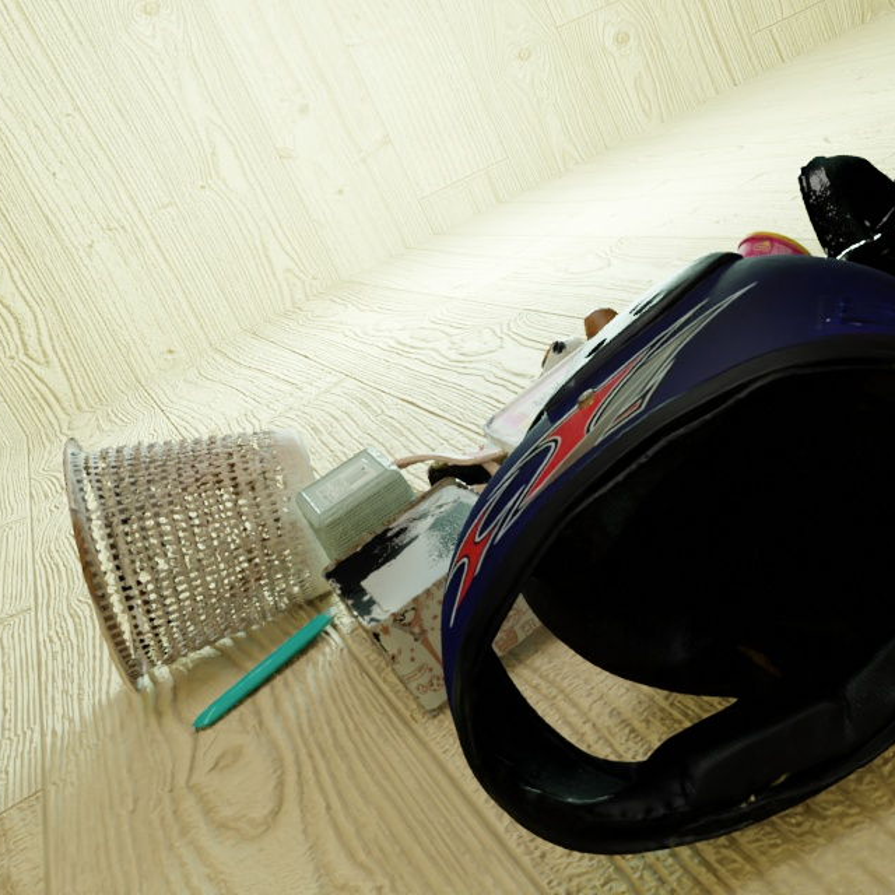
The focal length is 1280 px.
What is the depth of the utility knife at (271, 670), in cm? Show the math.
Edge pixels: (195, 730), (333, 613)
Physical size across the line of sight ≈ 14.6 cm
Size in the image = √((333 - 195)² + (730 - 613)²) = 181 px
Distance from the camera = focal length × physical size / size in the image = 1280 × 14.6 / 181 = 103.2 cm
